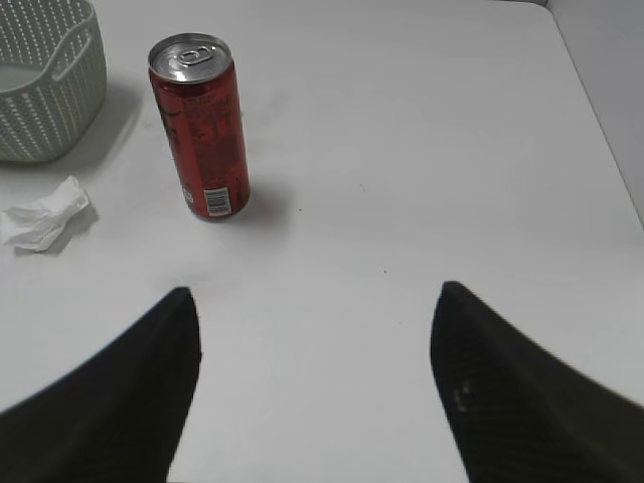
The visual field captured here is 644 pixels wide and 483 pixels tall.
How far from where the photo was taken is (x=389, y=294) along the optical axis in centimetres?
38.5

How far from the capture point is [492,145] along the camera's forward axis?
483 millimetres

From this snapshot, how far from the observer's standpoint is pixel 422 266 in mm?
399

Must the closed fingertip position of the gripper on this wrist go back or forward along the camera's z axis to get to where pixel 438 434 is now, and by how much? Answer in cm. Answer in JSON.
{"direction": "forward", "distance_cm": 20.0}

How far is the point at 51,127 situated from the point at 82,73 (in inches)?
2.20

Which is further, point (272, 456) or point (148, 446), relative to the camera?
point (272, 456)

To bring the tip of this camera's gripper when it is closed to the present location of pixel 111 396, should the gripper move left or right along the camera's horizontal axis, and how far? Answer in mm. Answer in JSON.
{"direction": "left", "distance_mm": 31}

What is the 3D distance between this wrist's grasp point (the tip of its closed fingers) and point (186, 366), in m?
0.032

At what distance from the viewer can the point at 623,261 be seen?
398 mm

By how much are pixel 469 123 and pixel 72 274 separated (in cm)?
39.1

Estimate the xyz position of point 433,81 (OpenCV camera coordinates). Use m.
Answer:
(0.120, -0.157, 0.547)

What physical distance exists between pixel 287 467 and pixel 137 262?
20.1 cm

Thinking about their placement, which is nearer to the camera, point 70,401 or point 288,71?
point 70,401

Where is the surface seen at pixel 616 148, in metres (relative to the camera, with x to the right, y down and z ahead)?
(0.279, -0.071, 0.475)

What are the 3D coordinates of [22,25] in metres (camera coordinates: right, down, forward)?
(-0.317, -0.207, 0.522)

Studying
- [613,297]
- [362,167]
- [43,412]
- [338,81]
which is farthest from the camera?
[338,81]

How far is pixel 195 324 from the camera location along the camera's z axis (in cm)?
11.6

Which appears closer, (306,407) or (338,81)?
(306,407)

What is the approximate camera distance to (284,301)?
1.257 feet

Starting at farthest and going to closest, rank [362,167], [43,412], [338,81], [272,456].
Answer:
1. [338,81]
2. [362,167]
3. [272,456]
4. [43,412]

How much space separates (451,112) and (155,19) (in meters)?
0.399

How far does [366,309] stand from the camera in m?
0.377

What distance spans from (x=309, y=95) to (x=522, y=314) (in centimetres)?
31.3

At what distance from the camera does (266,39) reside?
1.989 ft

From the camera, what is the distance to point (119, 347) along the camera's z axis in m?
0.090

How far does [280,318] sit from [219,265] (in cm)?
7.1

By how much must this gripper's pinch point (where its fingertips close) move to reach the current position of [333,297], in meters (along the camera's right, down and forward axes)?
(0.008, 0.032, 0.264)
